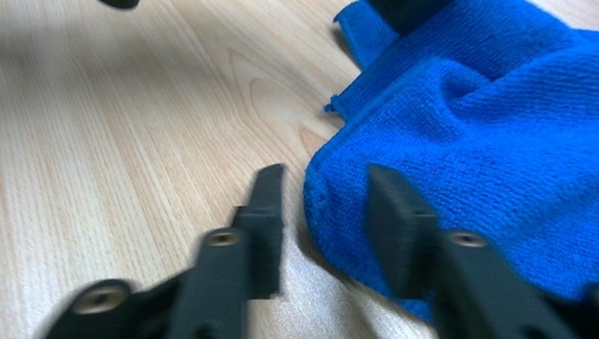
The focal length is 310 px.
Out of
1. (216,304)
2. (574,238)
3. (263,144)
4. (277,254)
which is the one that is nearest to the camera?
(216,304)

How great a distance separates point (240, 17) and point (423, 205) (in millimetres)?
180

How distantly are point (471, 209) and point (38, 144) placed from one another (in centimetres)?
17.3

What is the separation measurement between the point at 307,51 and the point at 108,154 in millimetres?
120

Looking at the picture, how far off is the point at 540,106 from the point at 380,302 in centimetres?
10.7

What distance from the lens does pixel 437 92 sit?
0.125m

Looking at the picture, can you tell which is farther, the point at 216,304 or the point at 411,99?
the point at 411,99

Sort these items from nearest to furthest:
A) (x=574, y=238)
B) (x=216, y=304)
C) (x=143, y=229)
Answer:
(x=216, y=304) < (x=574, y=238) < (x=143, y=229)

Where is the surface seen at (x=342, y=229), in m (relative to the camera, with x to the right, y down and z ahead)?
(0.013, 0.019, 0.094)

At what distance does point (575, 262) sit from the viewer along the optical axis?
92 millimetres

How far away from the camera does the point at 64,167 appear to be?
12.9 centimetres

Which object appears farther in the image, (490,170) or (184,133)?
(184,133)

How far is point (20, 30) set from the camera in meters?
0.182

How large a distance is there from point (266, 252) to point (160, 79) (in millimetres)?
131

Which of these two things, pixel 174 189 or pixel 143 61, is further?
pixel 143 61

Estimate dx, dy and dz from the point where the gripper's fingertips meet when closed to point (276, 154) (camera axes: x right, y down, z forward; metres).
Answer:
(-0.019, -0.013, 0.026)

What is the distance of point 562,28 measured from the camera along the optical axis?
13.3 cm

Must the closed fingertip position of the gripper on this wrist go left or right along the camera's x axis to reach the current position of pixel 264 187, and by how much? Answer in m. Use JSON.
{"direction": "left", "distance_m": 0.018}

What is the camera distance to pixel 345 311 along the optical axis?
0.336 ft

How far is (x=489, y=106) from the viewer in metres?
0.138

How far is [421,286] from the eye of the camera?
0.240ft

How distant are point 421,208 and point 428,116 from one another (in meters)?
0.059

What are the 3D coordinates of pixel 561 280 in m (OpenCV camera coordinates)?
(0.077, 0.033, 0.089)

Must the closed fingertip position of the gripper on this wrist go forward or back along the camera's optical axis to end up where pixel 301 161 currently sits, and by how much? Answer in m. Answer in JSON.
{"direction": "forward", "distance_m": 0.024}

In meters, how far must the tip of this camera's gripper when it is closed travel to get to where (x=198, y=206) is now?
0.050

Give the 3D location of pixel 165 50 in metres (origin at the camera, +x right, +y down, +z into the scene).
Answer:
(-0.077, -0.069, 0.178)

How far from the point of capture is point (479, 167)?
11.3cm
